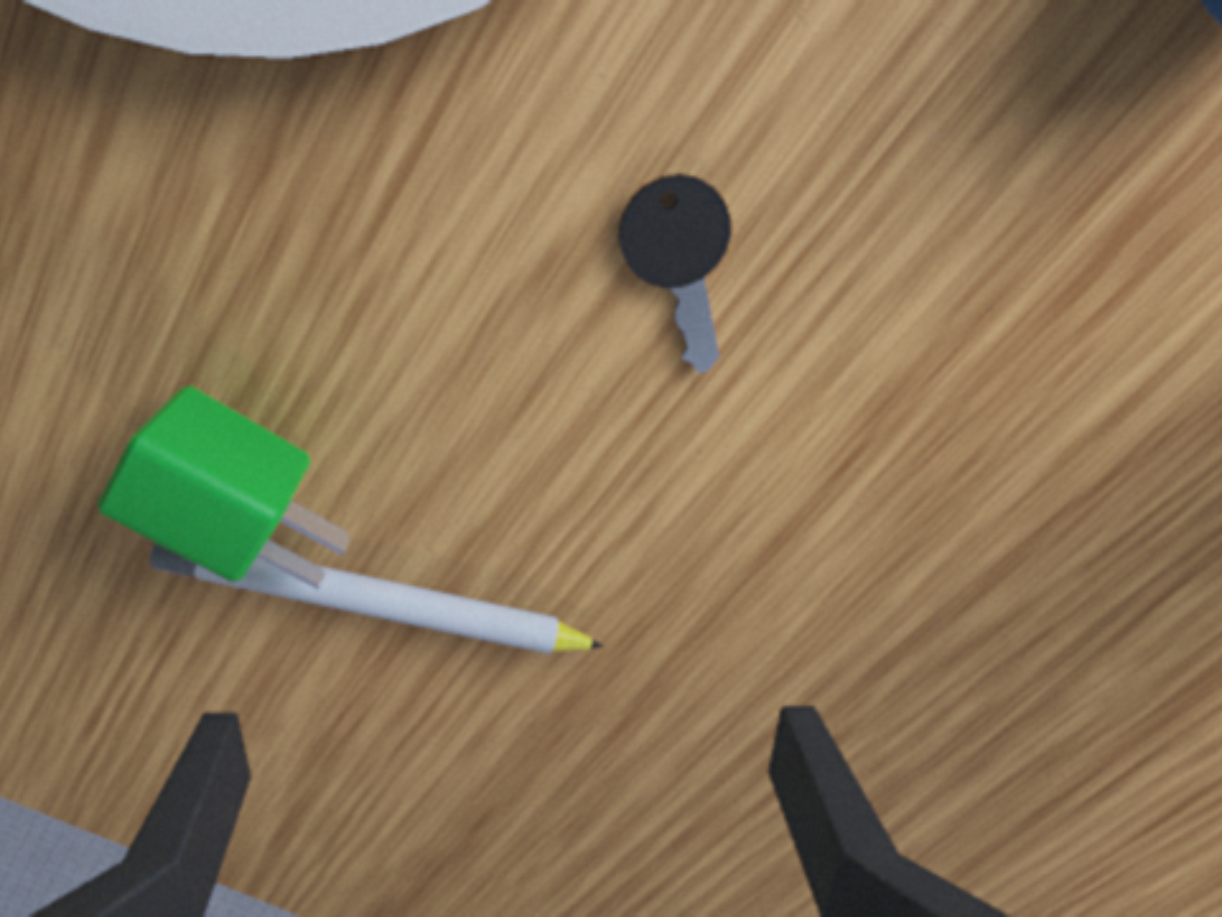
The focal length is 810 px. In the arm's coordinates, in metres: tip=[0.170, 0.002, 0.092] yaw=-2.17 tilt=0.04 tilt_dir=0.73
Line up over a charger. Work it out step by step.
Charger: pixel (215, 490)
Spot straight below the gripper: (519, 446)
Offset right in the image: about -0.068 m
Offset up in the image: about 0.006 m, ignoring height (the point only appears below the landing spot because of the viewpoint)
Image right, in the arm's axes = (cos(yaw), sin(yaw)) = (cos(-2.17), sin(-2.17)) = (-0.564, -0.826)
Image up, in the arm's axes = (-sin(yaw), cos(yaw)) = (0.826, -0.564)
Move = offset right * image right + offset up * image up = -0.068 * (-0.564, -0.826) + 0.006 * (0.826, -0.564) = (0.043, 0.053) m
Target = tip + move = (0.170, 0.002) + (0.043, 0.053) = (0.213, 0.055) m
Distance to move = sqrt(0.043^2 + 0.053^2) = 0.068 m
Lined up to begin with (within 0.02 m)? 0.068 >= 0.02, so no
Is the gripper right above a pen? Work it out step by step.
Pen: pixel (398, 604)
Spot straight below the gripper: (519, 446)
Offset right in the image: about -0.033 m
Offset up in the image: about -0.043 m
Image right, in the arm's axes = (cos(yaw), sin(yaw)) = (cos(-2.17), sin(-2.17)) = (-0.564, -0.826)
Image up, in the arm's axes = (-sin(yaw), cos(yaw)) = (0.826, -0.564)
Move = offset right * image right + offset up * image up = -0.033 * (-0.564, -0.826) + (-0.043) * (0.826, -0.564) = (-0.017, 0.052) m
Target = tip + move = (0.170, 0.002) + (-0.017, 0.052) = (0.153, 0.054) m
Distance to move = sqrt((-0.017)^2 + 0.052^2) = 0.055 m
Lined up (within 0.02 m)? 0.055 >= 0.02, so no
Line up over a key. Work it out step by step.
Key: pixel (681, 253)
Spot straight below the gripper: (519, 446)
Offset right in the image: about 0.036 m
Offset up in the image: about 0.051 m
Image right, in the arm's axes = (cos(yaw), sin(yaw)) = (cos(-2.17), sin(-2.17)) = (-0.564, -0.826)
Image up, in the arm's axes = (-sin(yaw), cos(yaw)) = (0.826, -0.564)
Move = offset right * image right + offset up * image up = 0.036 * (-0.564, -0.826) + 0.051 * (0.826, -0.564) = (0.022, -0.058) m
Target = tip + move = (0.170, 0.002) + (0.022, -0.058) = (0.192, -0.056) m
Distance to move = sqrt(0.022^2 + (-0.058)^2) = 0.062 m
Lined up to begin with (within 0.02 m)? 0.062 >= 0.02, so no
